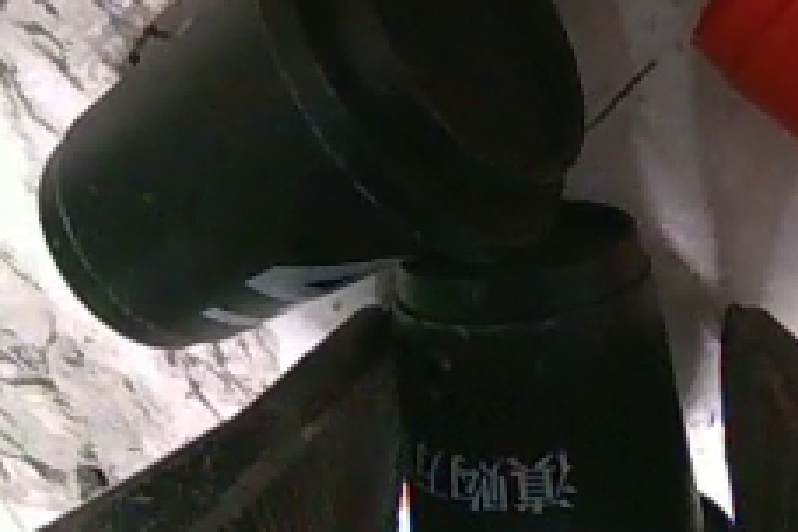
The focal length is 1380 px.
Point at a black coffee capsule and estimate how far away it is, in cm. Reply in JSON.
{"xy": [355, 99], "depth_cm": 10.3}
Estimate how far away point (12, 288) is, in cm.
14.8
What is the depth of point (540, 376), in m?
0.12
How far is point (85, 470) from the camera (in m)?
0.16
